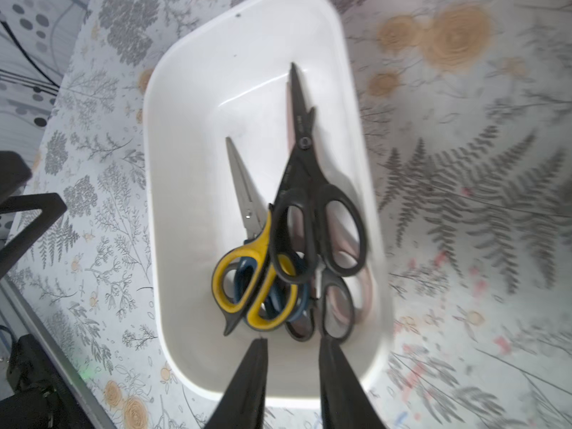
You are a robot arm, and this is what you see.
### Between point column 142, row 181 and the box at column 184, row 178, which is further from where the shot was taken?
point column 142, row 181

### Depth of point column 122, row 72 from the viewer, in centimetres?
31.9 cm

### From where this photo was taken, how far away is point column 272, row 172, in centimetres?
22.5 cm

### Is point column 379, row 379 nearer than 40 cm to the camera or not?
yes

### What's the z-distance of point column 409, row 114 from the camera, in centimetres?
18.3 cm

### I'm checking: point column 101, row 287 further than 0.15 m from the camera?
yes

